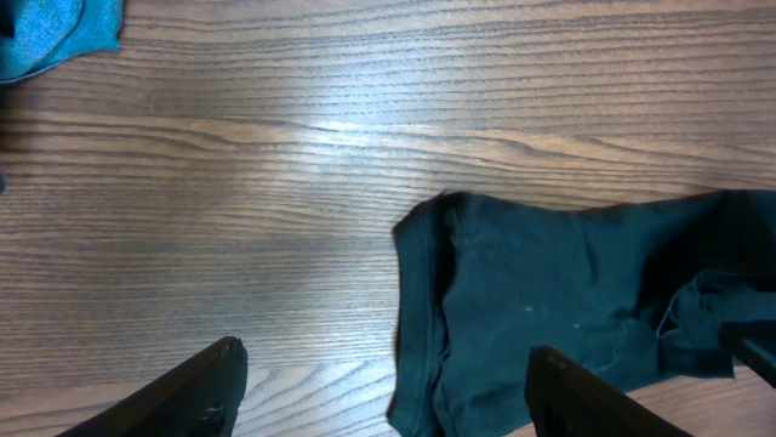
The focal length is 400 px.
Moving straight along its axis, the tool tip reaches the level of the cloth at pixel (612, 284) after 17.9 centimetres.
Relative to the end effector, the cloth at pixel (612, 284) falls on the right.
